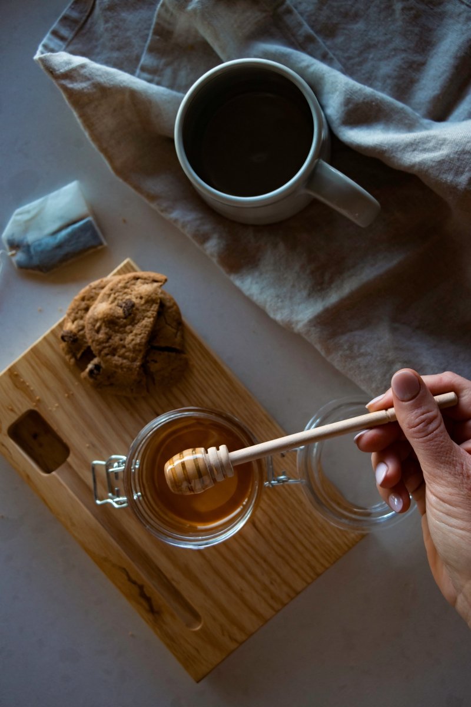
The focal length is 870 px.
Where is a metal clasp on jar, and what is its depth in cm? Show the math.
Pixel: (110, 480)
Edges: (109, 457), (113, 506)
Span in pixels = √((113 - 109)² + (506 - 457)²) = 49 px
Physical span ≈ 2.9 cm
Depth = focal length × physical span / span in pixels = 870 × 2.9 / 49 = 51.5 cm
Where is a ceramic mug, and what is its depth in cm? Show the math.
Pixel: (262, 146)
Edges: (190, 88), (365, 225)
Span in pixels = √((365 - 190)² + (225 - 88)²) = 222 px
Physical span ≈ 12.9 cm
Depth = focal length × physical span / span in pixels = 870 × 12.9 / 222 = 50.6 cm
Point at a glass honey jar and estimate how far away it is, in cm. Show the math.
Pixel: (238, 492)
Edges: (95, 478), (414, 504)
Span in pixels = √((414 - 95)² + (504 - 478)²) = 320 px
Physical span ≈ 18.3 cm
Depth = focal length × physical span / span in pixels = 870 × 18.3 / 320 = 49.8 cm
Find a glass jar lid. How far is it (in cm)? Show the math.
Pixel: (342, 474)
Edges: (321, 407), (362, 531)
Span in pixels = √((362 - 321)² + (531 - 407)²) = 131 px
Physical span ≈ 7.8 cm
Depth = focal length × physical span / span in pixels = 870 × 7.8 / 131 = 51.8 cm
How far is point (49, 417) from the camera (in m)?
0.520
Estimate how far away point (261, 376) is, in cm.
53.9
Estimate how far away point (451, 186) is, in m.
0.482
